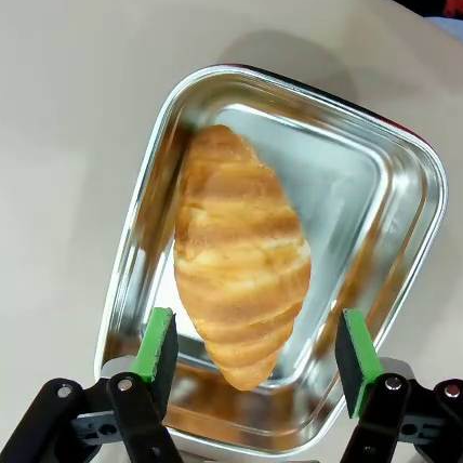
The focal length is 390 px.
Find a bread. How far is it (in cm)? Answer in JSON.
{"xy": [242, 256], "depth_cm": 17.6}
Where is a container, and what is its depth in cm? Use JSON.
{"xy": [362, 181], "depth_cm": 20.6}
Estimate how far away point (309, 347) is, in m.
0.23
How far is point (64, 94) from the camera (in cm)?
19.9
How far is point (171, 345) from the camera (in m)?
0.12
